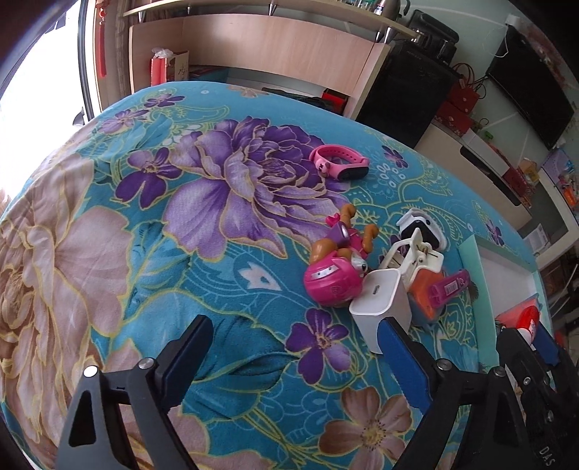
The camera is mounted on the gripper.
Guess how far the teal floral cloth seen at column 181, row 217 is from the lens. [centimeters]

15.5 centimeters

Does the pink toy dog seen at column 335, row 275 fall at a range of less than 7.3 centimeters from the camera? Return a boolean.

False

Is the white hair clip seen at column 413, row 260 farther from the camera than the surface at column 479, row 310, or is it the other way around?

The surface at column 479, row 310

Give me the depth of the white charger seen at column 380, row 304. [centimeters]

11.8 centimeters

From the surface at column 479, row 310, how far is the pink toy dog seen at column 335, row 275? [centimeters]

18.8 centimeters

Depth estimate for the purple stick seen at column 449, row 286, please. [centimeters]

15.2 centimeters

